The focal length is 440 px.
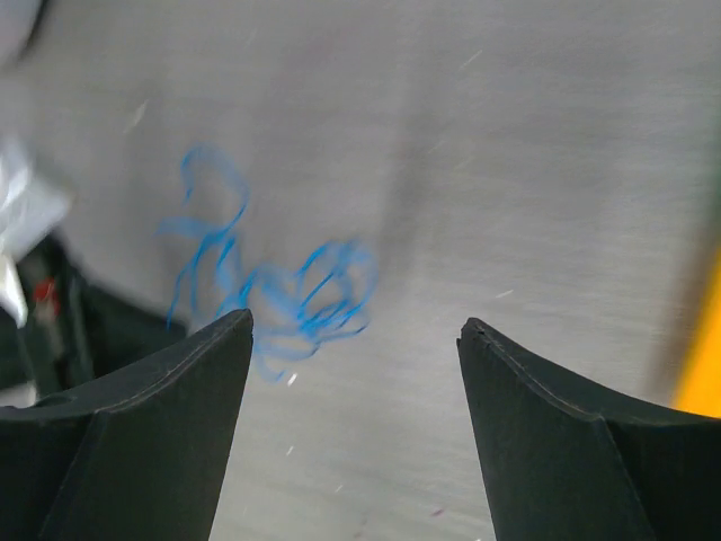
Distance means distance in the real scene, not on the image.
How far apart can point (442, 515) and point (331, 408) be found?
11.7 cm

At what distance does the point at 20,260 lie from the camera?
0.217 meters

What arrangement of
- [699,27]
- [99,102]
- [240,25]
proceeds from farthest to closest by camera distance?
1. [99,102]
2. [240,25]
3. [699,27]

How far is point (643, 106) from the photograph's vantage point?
258mm

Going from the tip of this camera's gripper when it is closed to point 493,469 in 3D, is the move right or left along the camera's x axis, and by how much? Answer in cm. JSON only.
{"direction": "right", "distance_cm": 3.6}

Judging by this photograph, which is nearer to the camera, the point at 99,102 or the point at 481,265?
the point at 481,265

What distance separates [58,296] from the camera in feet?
0.737

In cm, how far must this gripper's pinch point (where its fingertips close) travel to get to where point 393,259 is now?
16.6

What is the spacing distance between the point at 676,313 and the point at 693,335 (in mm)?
17

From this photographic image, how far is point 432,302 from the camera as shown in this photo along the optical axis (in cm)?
30.9

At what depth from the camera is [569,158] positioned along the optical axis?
0.272m

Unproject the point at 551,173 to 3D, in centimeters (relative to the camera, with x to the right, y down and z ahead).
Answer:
(11.9, -6.1, 27.6)

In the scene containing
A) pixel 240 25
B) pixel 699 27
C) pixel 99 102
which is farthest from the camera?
pixel 99 102

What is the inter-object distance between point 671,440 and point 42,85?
46.5 centimetres

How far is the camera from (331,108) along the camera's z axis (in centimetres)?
30.4

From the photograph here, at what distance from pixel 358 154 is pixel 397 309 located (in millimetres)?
112

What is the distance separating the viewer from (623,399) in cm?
7.8

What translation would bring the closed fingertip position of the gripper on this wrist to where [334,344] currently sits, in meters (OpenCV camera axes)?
(-0.018, 0.038, 0.184)

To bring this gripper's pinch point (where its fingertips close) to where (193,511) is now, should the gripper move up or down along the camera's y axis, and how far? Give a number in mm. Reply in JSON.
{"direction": "down", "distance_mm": 37}

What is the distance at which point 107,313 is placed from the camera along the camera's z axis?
0.825ft

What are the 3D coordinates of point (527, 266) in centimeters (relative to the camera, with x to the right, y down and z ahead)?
(10.9, -0.2, 28.9)

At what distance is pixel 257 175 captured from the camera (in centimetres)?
32.6

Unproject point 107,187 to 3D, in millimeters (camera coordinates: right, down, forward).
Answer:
(-210, -68, 361)

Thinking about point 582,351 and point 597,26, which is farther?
point 582,351

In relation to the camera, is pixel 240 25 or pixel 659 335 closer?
pixel 659 335

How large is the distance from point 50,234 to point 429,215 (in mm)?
225

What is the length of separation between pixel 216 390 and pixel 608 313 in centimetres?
25.7
